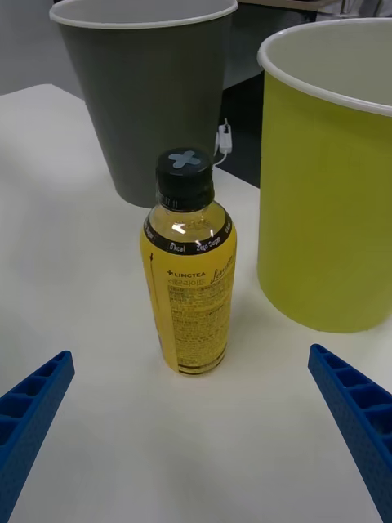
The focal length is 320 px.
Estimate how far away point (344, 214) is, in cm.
21.6
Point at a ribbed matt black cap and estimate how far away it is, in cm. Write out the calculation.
Position in the image: (184, 178)
Endpoints: (183, 148), (187, 210)
Size in pixels = √((187 - 183)² + (210 - 148)²) = 62 px
Physical size ≈ 3.4 cm
Distance from the camera = focal length × physical size / size in pixels = 320 × 3.4 / 62 = 17.5 cm
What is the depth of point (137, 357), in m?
0.319
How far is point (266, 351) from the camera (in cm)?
31.8
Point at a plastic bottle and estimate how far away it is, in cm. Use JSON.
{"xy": [188, 251], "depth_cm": 18.2}
